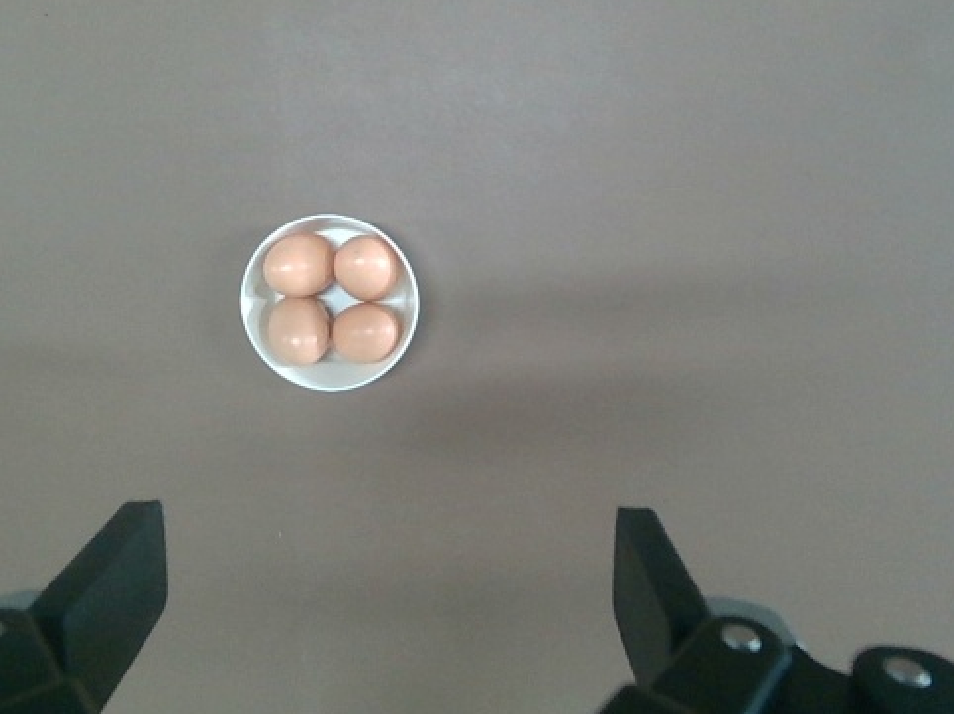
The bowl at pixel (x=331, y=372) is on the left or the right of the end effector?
I'm going with left.
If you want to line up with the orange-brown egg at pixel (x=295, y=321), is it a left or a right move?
The orange-brown egg at pixel (x=295, y=321)? left.
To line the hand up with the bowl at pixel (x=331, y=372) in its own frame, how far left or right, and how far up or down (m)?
To line the gripper up with the bowl at pixel (x=331, y=372) in its own frame, it should move 0.066 m to the left and 0.069 m down.
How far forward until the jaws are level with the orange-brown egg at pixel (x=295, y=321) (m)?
Looks like 0.351 m.
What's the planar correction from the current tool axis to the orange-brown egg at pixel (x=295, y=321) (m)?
Shift 0.088 m to the left and 0.031 m down.
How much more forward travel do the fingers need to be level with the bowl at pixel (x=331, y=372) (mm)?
360 mm ahead.
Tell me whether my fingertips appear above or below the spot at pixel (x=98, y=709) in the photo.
In the photo, the fingertips are above the spot at pixel (x=98, y=709).
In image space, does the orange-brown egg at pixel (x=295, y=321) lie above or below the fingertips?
The orange-brown egg at pixel (x=295, y=321) appears above the fingertips in the image.
